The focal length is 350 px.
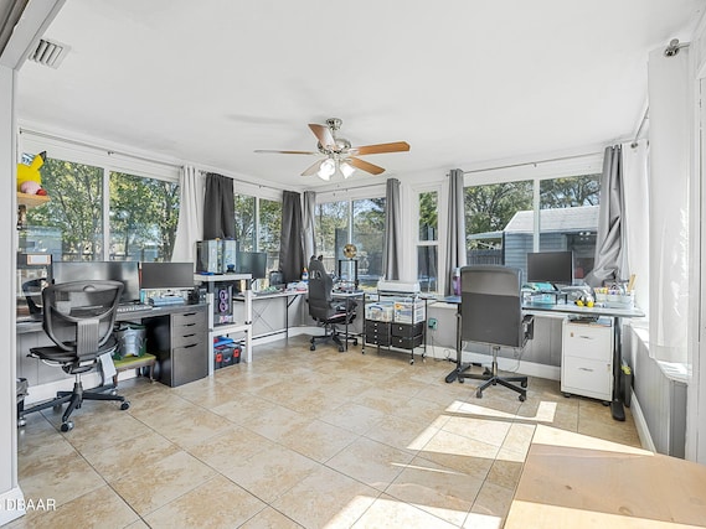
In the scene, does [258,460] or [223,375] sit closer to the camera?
[258,460]

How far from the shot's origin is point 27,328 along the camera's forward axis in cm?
253

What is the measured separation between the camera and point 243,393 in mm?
3207

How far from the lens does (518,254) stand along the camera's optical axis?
13.6ft

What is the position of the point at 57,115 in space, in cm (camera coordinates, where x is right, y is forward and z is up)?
(-246, 291, 124)

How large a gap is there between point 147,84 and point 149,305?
77.0 inches

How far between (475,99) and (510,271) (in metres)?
1.43

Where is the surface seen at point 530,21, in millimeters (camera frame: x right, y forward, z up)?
(895, 1760, 1225)

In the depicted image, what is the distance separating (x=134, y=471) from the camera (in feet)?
6.66

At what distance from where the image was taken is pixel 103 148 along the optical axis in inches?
138

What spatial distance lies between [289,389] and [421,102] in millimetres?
2739

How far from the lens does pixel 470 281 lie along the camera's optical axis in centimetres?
322

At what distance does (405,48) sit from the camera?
199cm

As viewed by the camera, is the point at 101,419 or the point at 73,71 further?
the point at 101,419

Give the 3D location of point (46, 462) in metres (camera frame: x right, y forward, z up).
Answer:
(-1.85, 2.11, -1.20)

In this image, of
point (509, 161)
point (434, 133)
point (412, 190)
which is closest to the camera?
point (434, 133)

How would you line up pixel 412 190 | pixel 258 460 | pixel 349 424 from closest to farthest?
pixel 258 460 < pixel 349 424 < pixel 412 190

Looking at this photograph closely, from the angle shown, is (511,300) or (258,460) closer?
(258,460)

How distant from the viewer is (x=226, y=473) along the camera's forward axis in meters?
2.01

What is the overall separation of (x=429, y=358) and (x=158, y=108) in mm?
3815

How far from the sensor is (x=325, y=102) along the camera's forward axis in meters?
2.64

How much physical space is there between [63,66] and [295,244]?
3528 millimetres

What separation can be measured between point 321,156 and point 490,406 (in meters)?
3.00
